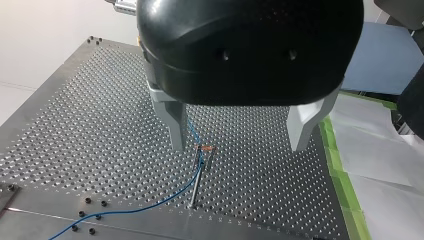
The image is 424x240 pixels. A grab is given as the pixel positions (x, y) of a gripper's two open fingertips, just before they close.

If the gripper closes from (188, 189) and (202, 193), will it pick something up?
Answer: Yes

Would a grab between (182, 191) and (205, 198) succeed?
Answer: Yes

